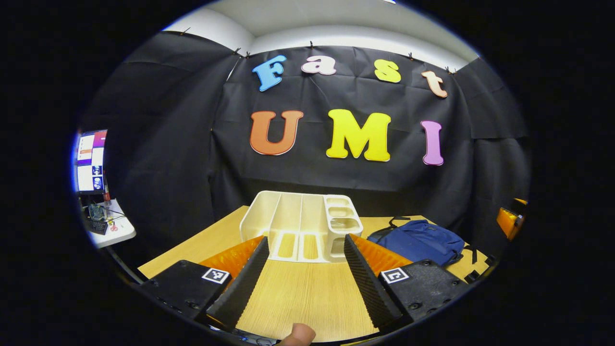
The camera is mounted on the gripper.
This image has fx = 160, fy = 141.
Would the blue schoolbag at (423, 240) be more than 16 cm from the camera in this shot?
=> yes
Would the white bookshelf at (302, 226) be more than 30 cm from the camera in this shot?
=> yes
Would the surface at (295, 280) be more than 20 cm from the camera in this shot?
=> yes
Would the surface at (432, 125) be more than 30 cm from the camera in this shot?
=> yes
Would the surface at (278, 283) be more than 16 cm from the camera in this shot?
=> yes
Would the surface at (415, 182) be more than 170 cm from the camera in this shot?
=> no
